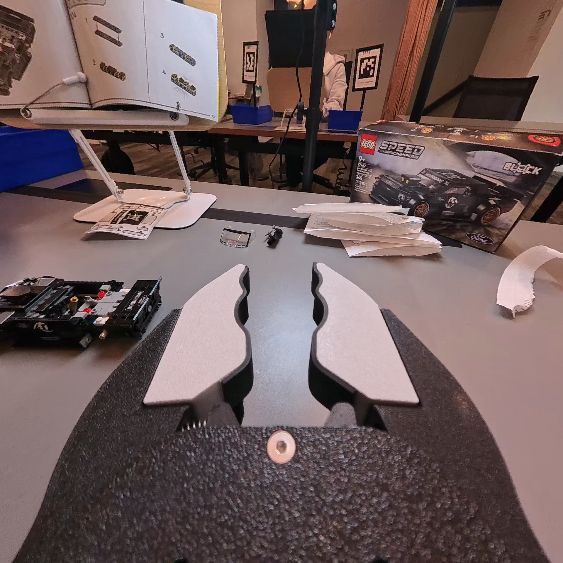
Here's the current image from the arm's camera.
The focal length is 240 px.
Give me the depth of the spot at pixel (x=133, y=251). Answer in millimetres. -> Roughly 349 mm.
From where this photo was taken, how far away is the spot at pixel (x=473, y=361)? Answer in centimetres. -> Roughly 21.8 cm.
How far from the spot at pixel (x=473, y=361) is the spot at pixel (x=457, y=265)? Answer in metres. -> Roughly 0.171 m.
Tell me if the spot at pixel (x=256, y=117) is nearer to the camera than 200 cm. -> Yes.
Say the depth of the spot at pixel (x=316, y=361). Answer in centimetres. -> Roughly 7.2 cm.
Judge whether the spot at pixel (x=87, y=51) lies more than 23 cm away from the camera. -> Yes.
